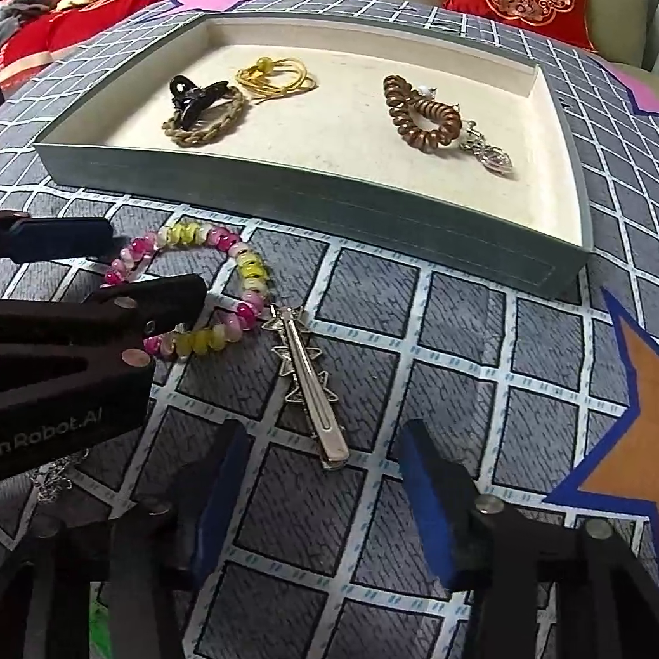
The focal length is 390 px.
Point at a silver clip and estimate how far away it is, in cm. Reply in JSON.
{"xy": [308, 391], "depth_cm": 12.9}
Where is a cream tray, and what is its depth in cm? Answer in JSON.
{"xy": [323, 158], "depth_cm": 18.9}
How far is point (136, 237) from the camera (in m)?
0.168
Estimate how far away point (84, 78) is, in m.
0.277
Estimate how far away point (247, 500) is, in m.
0.119
